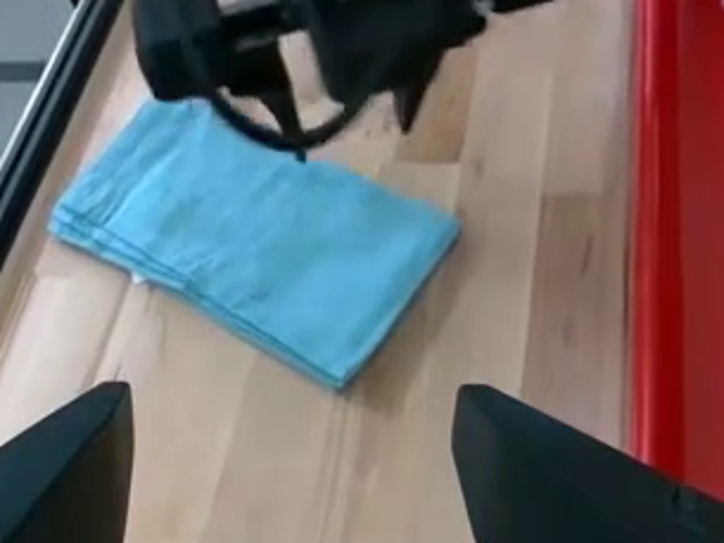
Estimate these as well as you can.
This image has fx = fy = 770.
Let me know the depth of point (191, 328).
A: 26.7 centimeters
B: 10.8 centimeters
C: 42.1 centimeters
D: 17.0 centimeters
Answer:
C
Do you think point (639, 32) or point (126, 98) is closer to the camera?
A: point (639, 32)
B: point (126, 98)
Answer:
A
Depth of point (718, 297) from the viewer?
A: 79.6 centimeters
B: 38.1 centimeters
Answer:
B
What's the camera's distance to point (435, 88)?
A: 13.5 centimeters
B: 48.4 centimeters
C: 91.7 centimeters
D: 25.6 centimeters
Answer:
B
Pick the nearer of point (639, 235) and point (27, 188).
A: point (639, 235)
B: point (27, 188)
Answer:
A
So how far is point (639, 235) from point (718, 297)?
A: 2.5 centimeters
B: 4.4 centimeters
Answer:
B
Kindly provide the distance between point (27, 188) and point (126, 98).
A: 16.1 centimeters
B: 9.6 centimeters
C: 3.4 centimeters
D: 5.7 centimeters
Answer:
B
